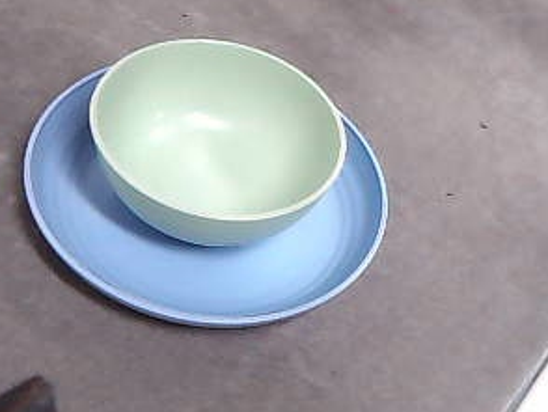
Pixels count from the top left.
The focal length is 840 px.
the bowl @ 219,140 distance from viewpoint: 51.2 centimeters
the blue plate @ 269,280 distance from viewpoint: 46.2 centimeters
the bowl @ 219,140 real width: 13.4 centimeters
